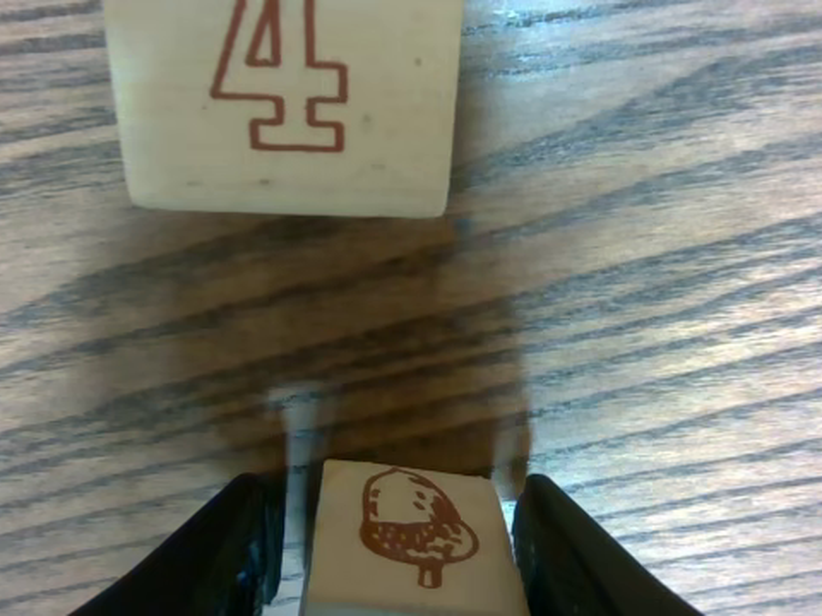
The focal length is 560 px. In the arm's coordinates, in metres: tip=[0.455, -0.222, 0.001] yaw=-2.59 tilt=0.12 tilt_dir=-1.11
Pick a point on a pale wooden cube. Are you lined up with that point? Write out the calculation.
Pale wooden cube: pixel (285, 94)
Spot straight below the gripper: (374, 506)
Gap right in the image ≈ -0.009 m
Gap up in the image ≈ 0.065 m
Image right, in the arm's axes = (cos(yaw), sin(yaw)) = (cos(-2.59), sin(-2.59)) = (-0.852, -0.524)
Image up, in the arm's axes = (-sin(yaw), cos(yaw)) = (0.524, -0.852)
Move = gap right × image right + gap up × image up = -0.009 × (-0.852, -0.524) + 0.065 × (0.524, -0.852) = (0.042, -0.051) m
New position = tip + move = (0.455, -0.222) + (0.042, -0.051) = (0.497, -0.273) m
Distance to move = √(0.042² + (-0.051)²) = 0.066 m
Lined up (within 0.02 m)? 0.066 ≥ 0.02, so no
